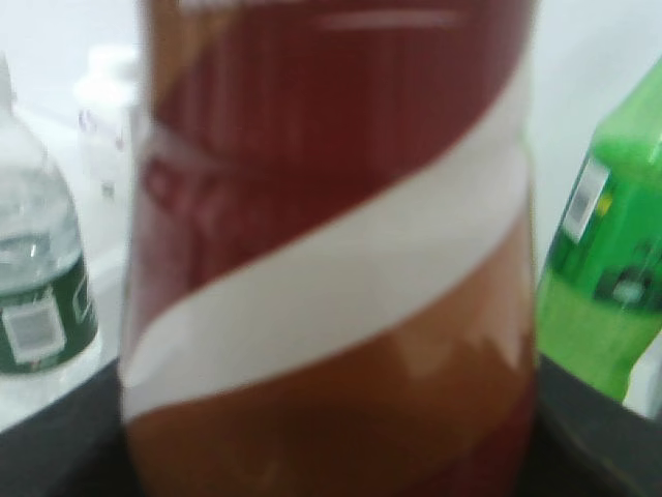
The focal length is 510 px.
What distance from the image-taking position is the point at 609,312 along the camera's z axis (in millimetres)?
237

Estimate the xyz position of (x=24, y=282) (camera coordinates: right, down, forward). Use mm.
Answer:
(-131, 22, 217)

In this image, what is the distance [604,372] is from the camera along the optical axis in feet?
0.839

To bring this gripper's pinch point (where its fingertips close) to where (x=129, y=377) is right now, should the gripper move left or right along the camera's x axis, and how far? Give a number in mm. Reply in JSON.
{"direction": "left", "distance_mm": 32}

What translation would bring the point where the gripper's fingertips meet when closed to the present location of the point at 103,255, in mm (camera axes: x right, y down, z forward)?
(-181, -5, 284)

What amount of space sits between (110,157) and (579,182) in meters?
0.373

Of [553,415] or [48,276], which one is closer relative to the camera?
[553,415]

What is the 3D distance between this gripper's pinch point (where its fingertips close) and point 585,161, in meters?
0.169

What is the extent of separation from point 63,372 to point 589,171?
0.876ft

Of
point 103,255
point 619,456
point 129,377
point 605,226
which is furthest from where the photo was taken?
point 103,255

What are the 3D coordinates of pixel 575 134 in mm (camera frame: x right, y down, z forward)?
(177, -70, 374)

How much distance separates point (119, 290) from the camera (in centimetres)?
37.4

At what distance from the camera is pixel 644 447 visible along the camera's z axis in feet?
0.207

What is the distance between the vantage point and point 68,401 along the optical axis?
7.8 centimetres

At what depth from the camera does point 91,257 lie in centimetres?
39.8

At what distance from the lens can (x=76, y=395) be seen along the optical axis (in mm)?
80

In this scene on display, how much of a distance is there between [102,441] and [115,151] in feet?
1.357

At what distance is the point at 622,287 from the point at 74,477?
232 mm

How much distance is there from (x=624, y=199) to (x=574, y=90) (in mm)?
178

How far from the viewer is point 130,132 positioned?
424mm

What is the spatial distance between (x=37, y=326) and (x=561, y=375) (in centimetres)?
22.7

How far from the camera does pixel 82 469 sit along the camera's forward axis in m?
0.060

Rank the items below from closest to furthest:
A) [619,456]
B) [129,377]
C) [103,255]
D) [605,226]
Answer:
[619,456], [129,377], [605,226], [103,255]

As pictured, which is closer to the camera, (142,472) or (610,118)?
(142,472)

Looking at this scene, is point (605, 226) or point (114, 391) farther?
point (605, 226)

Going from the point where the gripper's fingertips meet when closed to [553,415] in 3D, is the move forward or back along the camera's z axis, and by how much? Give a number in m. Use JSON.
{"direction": "back", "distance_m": 0.049}

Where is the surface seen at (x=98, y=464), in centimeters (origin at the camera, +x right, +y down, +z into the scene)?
(-2.9, 2.9, 6.3)
